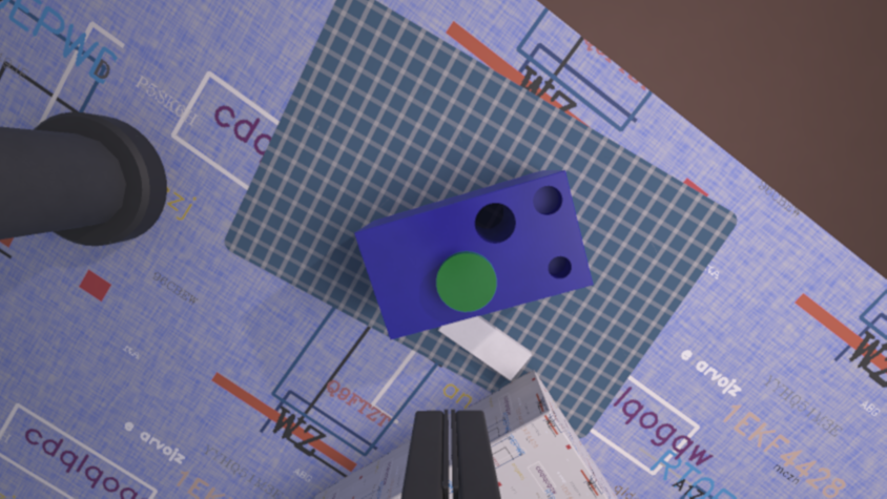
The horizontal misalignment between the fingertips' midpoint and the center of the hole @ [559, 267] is 6.6 cm.
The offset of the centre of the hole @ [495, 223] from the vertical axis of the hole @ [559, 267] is 4.5 cm.
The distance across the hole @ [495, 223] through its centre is 2.3 cm.
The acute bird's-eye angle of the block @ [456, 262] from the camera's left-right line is 17°.
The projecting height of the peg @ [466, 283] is 0.7 cm.
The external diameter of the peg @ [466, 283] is 3.4 cm.
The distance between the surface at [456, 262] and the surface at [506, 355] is 11.0 cm.
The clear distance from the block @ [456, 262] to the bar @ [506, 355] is 0.7 cm.
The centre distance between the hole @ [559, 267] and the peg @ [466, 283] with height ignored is 5.4 cm.
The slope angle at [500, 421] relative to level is 90°.
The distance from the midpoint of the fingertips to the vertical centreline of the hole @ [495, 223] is 5.5 cm.
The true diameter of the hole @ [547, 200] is 1.6 cm.
